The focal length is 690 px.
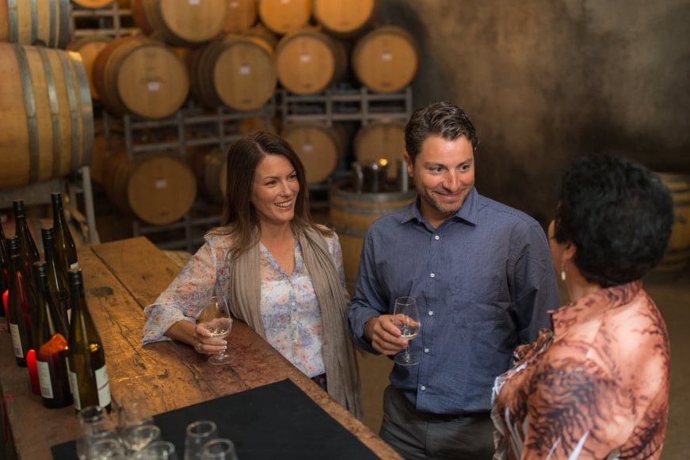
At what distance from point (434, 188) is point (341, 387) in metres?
0.82

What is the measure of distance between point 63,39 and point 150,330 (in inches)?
103

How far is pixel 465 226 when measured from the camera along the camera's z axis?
7.32ft

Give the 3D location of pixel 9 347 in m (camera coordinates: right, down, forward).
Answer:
(-1.17, 0.41, 2.40)

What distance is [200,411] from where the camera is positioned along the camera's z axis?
73.2 inches

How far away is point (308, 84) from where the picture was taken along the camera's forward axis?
755 centimetres

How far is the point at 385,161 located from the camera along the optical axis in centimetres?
601

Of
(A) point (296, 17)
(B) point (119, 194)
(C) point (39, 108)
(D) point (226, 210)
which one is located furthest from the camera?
(A) point (296, 17)

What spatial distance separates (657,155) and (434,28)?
10.3 feet

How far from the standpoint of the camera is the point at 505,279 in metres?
2.19

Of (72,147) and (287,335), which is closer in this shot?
(287,335)

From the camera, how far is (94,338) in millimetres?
1987

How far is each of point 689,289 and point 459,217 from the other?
176 inches

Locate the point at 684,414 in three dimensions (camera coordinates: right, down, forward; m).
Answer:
(1.98, 1.08, 4.09)

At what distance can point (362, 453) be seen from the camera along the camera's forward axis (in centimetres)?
161

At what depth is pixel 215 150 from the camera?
719 cm

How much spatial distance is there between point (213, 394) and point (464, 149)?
1050mm

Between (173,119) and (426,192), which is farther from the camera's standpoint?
(173,119)

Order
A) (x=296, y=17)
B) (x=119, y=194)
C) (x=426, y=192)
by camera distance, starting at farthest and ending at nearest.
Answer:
(x=296, y=17) → (x=119, y=194) → (x=426, y=192)

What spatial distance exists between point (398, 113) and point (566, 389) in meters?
7.02

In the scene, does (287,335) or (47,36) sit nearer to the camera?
(287,335)

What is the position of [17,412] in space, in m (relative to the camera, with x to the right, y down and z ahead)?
(-0.92, 0.51, 1.94)

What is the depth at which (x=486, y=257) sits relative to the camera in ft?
7.17
